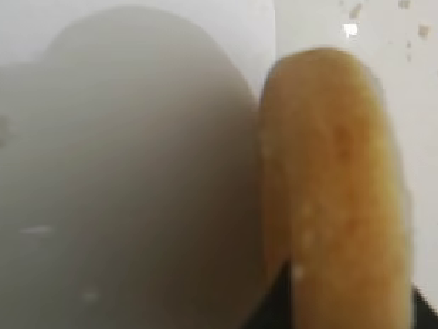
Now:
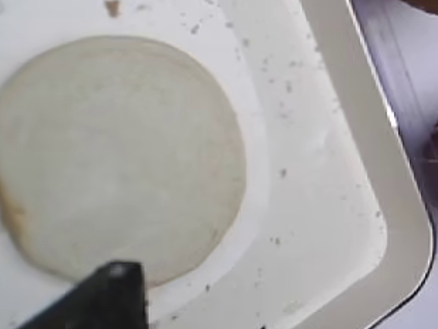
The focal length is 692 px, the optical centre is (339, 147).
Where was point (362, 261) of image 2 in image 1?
out of view
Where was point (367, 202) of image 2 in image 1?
out of view
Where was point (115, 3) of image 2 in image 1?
out of view
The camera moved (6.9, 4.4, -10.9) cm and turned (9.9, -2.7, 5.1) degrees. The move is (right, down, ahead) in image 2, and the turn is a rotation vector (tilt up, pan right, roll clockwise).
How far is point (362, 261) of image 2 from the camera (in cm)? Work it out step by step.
Same point in image 1: out of view, so can't triangulate
Depth ≈ 33.2 cm
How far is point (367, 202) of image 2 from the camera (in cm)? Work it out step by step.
Same point in image 1: out of view, so can't triangulate
Depth ≈ 33.1 cm
